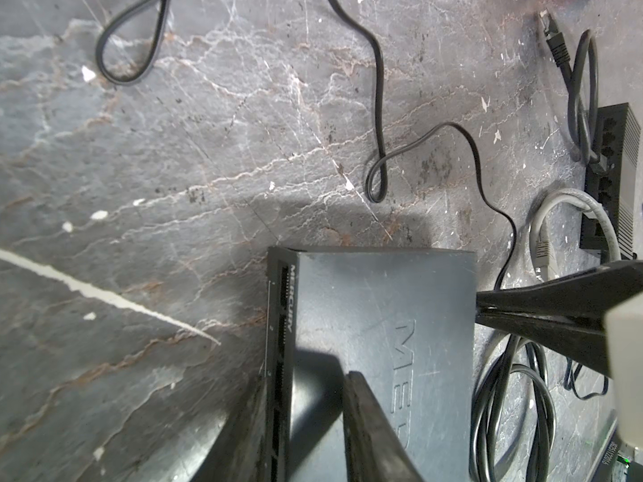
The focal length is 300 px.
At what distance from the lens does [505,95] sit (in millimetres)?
211

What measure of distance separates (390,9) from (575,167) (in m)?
0.273

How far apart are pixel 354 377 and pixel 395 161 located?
0.314 ft

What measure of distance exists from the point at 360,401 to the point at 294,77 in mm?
103

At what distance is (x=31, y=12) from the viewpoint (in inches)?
2.59

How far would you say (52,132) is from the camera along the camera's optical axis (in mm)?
70

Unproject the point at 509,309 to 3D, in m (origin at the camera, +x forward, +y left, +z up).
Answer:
(0.165, -0.098, -0.033)

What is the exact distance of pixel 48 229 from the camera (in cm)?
7.1

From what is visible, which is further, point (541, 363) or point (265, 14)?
point (541, 363)

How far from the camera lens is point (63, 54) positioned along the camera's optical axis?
0.070m

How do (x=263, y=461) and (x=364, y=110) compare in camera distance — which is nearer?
(x=263, y=461)

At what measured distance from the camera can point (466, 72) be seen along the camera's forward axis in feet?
0.591

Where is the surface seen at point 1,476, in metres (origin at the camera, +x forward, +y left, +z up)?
(0.070, 0.076, -0.052)

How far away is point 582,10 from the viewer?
30.4cm

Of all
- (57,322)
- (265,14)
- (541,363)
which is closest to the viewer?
(57,322)

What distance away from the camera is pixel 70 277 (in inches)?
2.93

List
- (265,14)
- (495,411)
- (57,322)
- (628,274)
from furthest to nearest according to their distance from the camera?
(495,411)
(628,274)
(265,14)
(57,322)

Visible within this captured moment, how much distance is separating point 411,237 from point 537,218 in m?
0.143

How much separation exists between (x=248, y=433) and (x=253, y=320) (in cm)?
3.6

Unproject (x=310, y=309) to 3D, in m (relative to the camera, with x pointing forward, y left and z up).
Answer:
(0.090, 0.004, -0.019)

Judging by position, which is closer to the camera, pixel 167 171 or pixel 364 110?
pixel 167 171

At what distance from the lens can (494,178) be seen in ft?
0.677

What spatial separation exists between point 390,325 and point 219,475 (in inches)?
2.66
